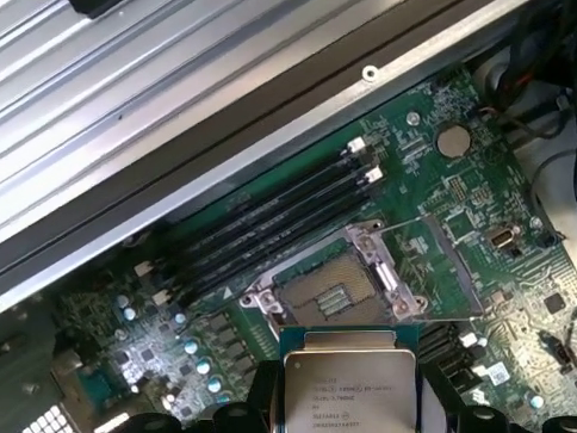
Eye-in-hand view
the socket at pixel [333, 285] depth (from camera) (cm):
29.3
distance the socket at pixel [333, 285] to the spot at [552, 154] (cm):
16.8
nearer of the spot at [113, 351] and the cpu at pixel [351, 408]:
cpu at pixel [351, 408]
